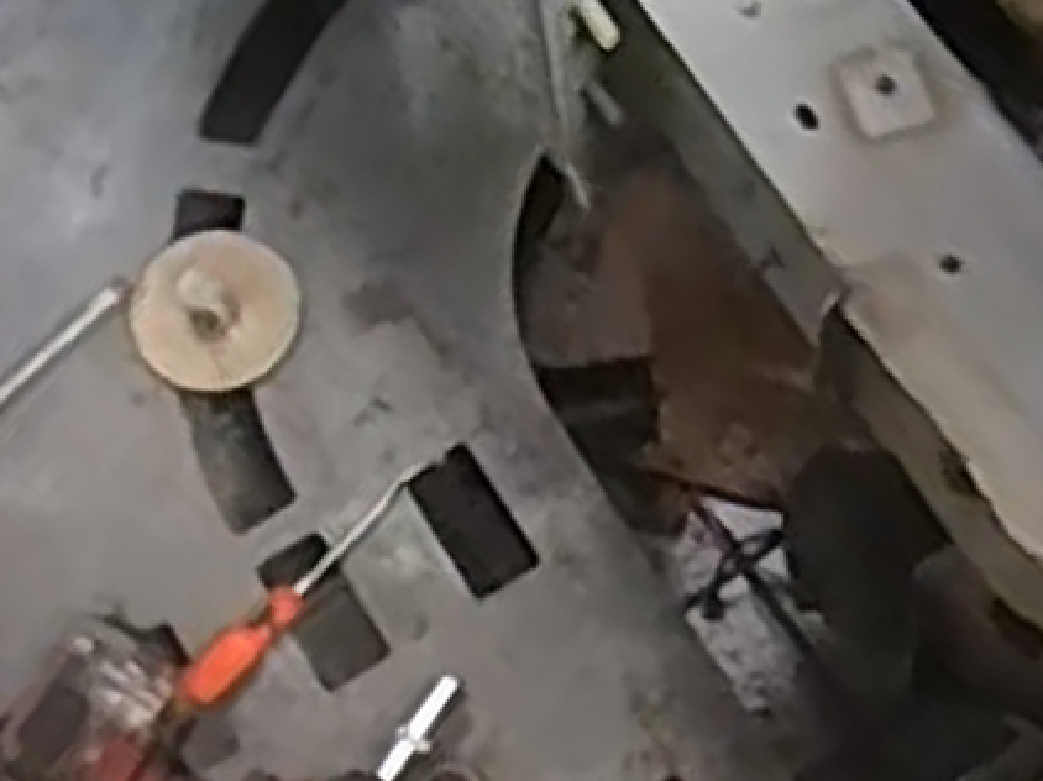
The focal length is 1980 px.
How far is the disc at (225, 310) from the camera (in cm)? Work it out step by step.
Opposite edges: (128, 310), (302, 310)
Physical span across the line of sight: about 12.7 cm
Span in the image = 302 - 128 = 174 px
Distance from the camera = focal length * physical span / span in the image = 1980 * 12.7 / 174 = 144.5 cm
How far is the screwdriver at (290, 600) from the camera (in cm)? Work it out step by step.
Opposite edges: (181, 707), (429, 460)
Physical span across the line of sight: about 24.3 cm
Span in the image = sqrt((429 - 181)^2 + (707 - 460)^2) = 350 px
Distance from the camera = focal length * physical span / span in the image = 1980 * 24.3 / 350 = 137.5 cm
